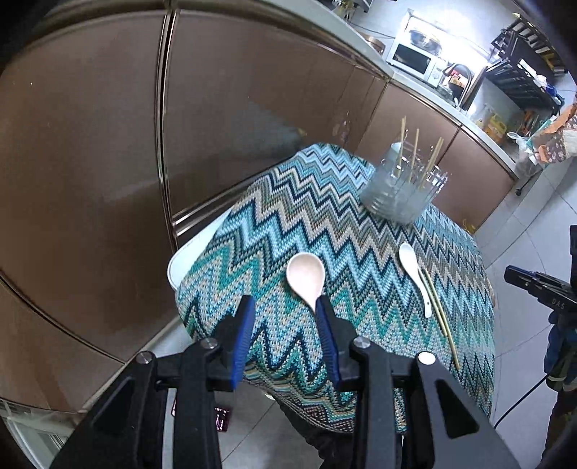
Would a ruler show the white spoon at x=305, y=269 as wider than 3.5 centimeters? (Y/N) Y
